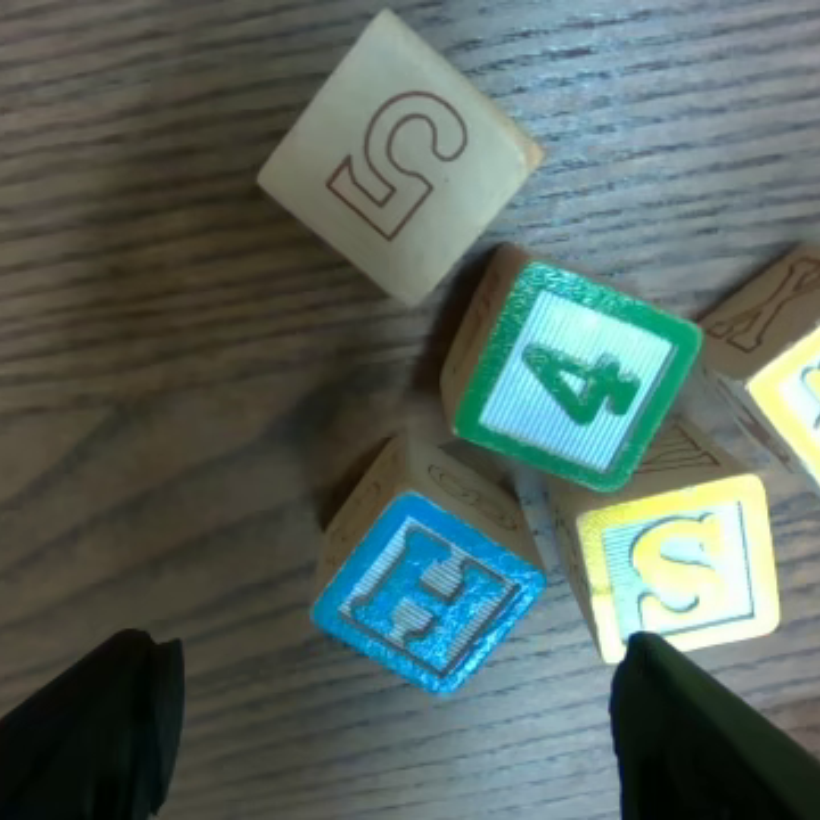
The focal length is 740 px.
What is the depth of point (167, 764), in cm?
9.2
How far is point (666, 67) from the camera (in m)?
0.126
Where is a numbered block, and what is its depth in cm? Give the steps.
Pixel: (397, 169)
Edges: (318, 93), (482, 230)
Span in the image = sqrt((482 - 318)**2 + (230 - 93)**2) = 214 px
True span ~ 3.0 cm
Depth = focal length * true span / span in the image = 740 * 3.0 / 214 = 10.4 cm
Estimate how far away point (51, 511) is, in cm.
15.6
